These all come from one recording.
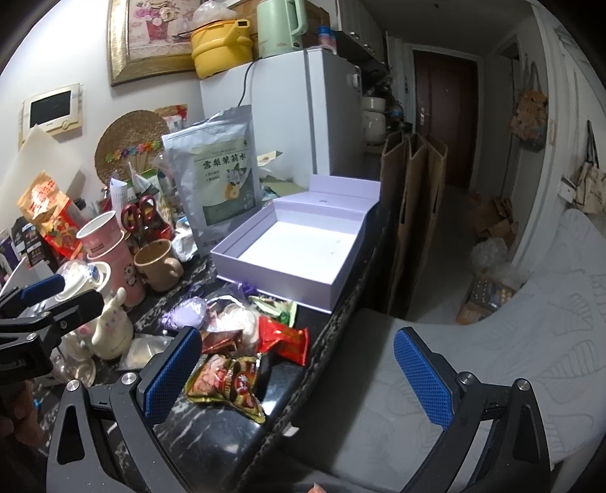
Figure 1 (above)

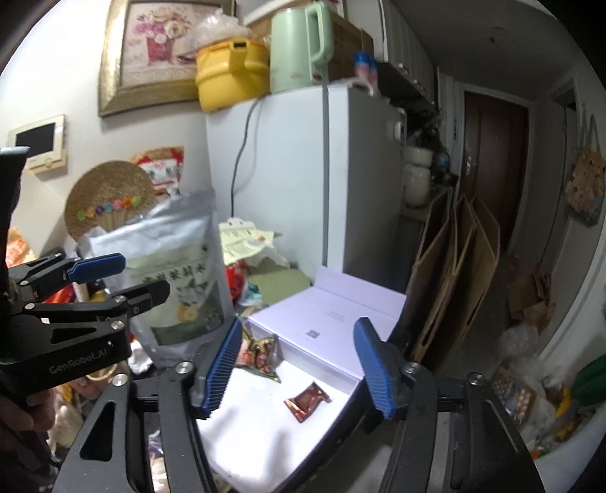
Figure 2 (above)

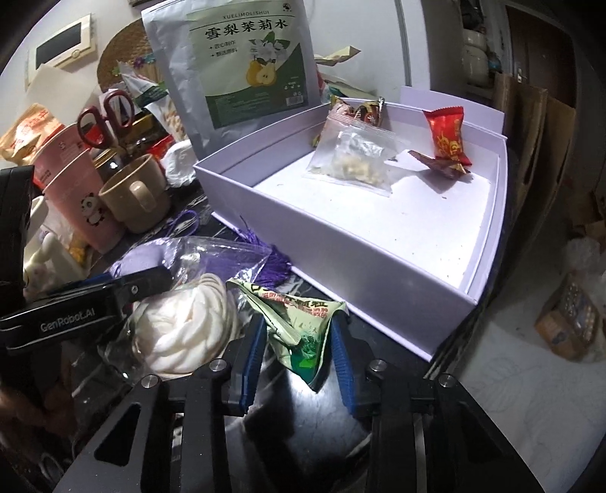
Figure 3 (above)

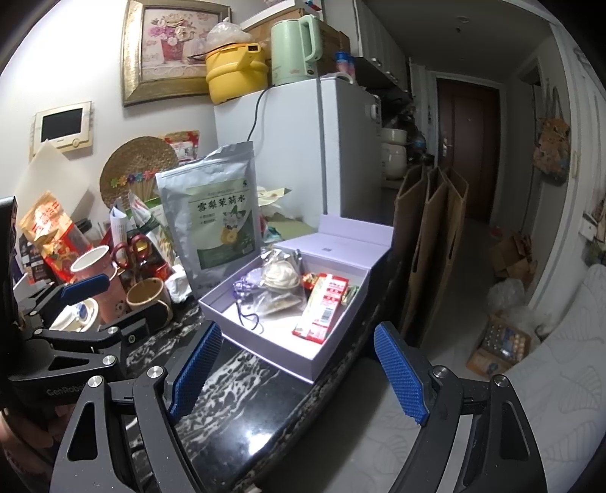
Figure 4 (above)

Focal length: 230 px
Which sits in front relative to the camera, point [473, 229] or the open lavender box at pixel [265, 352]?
open lavender box at pixel [265, 352]

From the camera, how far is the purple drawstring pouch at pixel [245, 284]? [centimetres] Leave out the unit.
41.6

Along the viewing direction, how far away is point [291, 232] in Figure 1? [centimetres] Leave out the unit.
51.4

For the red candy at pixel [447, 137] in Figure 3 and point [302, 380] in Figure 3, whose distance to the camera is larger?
red candy at pixel [447, 137] in Figure 3

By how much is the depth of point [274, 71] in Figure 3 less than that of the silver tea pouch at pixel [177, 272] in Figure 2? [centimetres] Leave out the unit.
9.0

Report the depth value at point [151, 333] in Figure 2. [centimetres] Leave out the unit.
30.7

